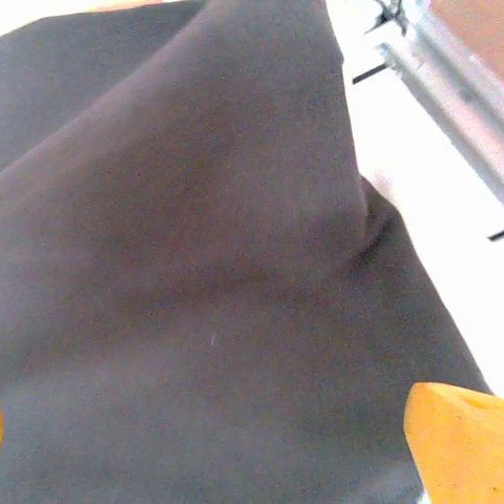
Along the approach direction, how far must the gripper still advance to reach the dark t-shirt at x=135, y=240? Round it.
It's 9cm.

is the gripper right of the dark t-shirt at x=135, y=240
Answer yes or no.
yes

